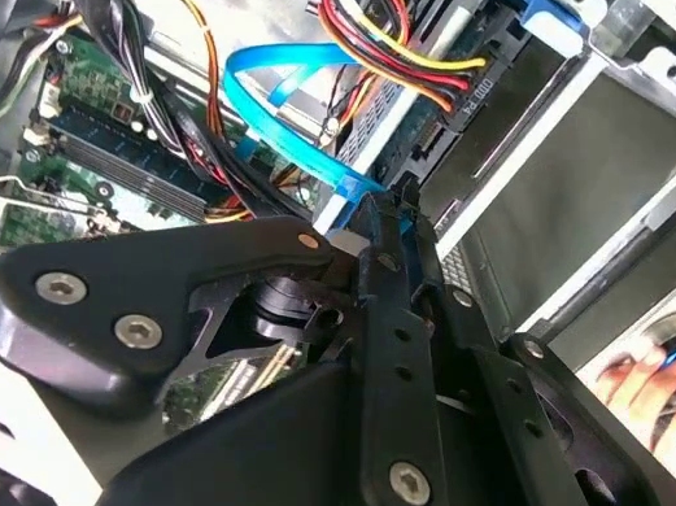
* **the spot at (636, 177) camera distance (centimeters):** 19.0
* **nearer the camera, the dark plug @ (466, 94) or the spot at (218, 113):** dark plug @ (466, 94)
